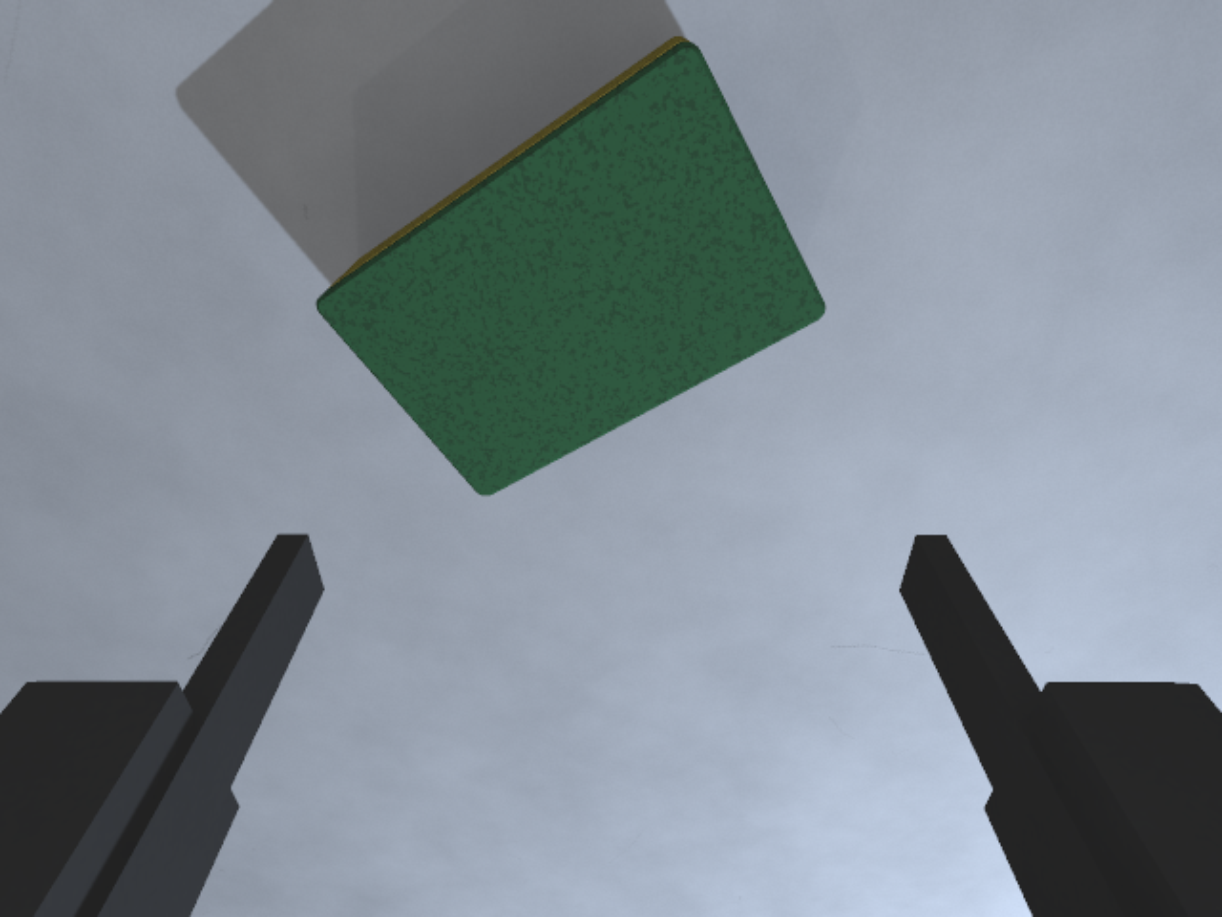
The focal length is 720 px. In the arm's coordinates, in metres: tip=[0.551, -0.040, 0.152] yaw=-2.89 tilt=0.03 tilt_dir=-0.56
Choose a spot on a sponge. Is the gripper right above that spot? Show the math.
Sponge: at (579, 277)
Spot straight below the gripper: (619, 311)
Gap right in the picture ≈ -0.009 m
Gap up in the picture ≈ 0.009 m
Picture right, in the arm's axes = (cos(yaw), sin(yaw)) = (cos(-2.89), sin(-2.89)) = (-0.969, -0.249)
Picture up, in the arm's axes = (-sin(yaw), cos(yaw)) = (0.249, -0.969)
Move = gap right · picture right + gap up · picture up = -0.009 · (-0.969, -0.249) + 0.009 · (0.249, -0.969) = (0.011, -0.006) m
New position = tip + move = (0.551, -0.040) + (0.011, -0.006) = (0.562, -0.046) m
Length of the move = √(0.011² + (-0.006)²) = 0.013 m
Lined up (within 0.02 m)? 0.013 < 0.02, so yes
